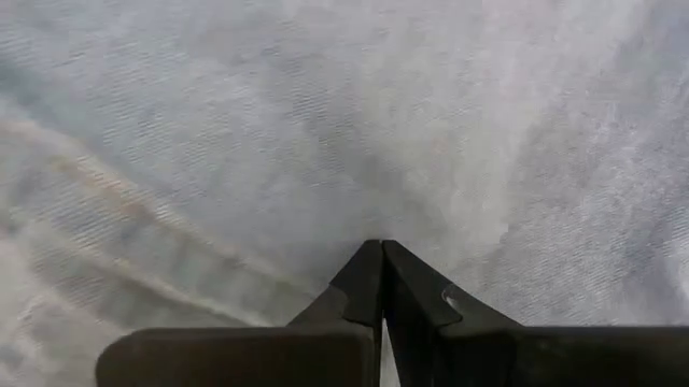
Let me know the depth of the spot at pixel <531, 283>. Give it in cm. 13.3cm
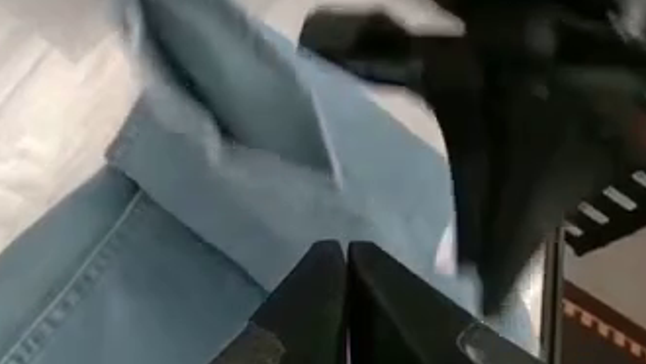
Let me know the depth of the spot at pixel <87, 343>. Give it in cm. 32.5cm
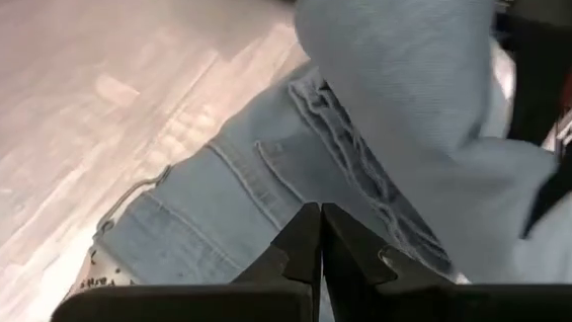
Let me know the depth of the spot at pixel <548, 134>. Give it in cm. 13.8cm
